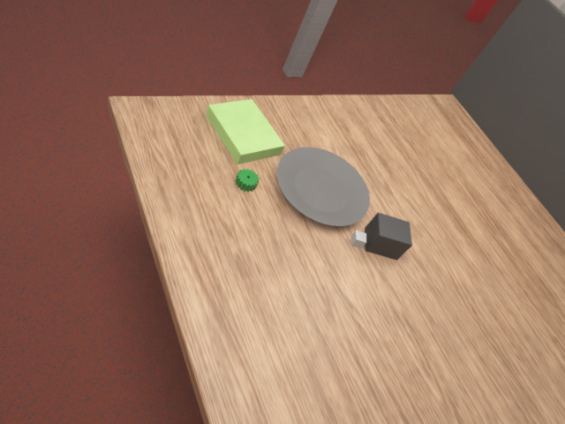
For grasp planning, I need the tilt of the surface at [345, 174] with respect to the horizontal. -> 22 deg.
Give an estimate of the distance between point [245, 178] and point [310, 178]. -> 15cm.
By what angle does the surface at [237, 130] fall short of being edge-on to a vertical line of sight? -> 90 deg.
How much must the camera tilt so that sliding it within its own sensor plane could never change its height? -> 42 deg.
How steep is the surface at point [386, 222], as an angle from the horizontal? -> 0 deg.
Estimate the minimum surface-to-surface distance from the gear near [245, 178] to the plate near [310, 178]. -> 4cm.
